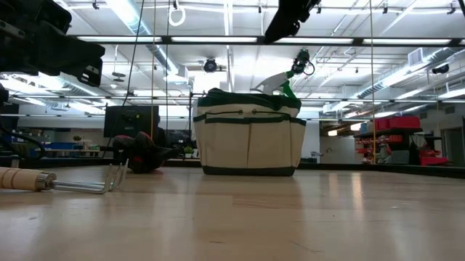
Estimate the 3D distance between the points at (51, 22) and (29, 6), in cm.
3.1
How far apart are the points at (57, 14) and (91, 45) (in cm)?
10.2
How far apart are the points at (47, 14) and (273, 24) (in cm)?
38.0
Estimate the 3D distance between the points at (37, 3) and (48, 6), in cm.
1.7
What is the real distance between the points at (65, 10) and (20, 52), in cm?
9.7
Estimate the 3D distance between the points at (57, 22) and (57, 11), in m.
0.02
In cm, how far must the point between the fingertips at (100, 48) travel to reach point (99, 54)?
0.8
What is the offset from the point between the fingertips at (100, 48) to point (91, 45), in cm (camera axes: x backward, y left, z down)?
0.7, 1.0, -0.3
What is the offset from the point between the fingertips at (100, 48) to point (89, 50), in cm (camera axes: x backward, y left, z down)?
0.8, 1.1, 0.5
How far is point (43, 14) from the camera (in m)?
0.35
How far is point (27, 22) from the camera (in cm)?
33.3
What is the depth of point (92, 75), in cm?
44.3
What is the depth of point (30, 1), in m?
0.34
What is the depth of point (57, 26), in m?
0.38
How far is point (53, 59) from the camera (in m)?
0.33
